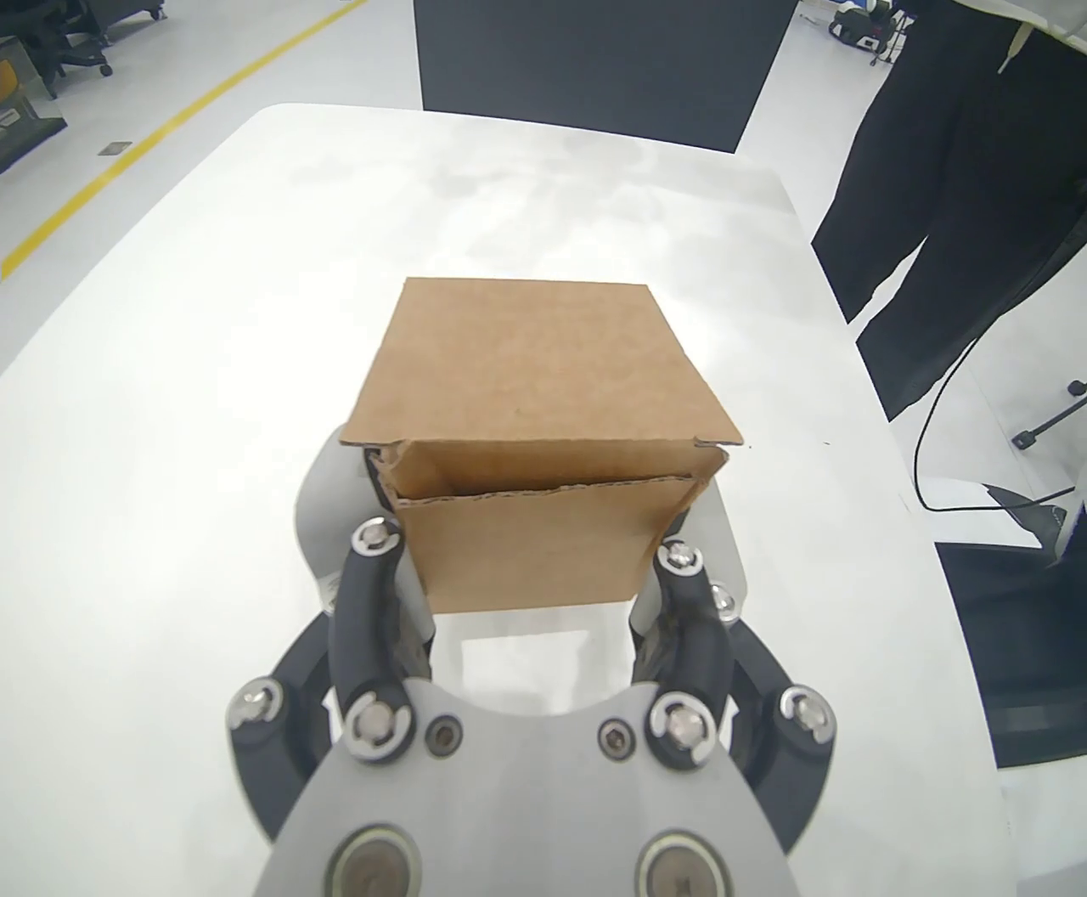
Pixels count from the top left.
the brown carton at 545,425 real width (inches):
3
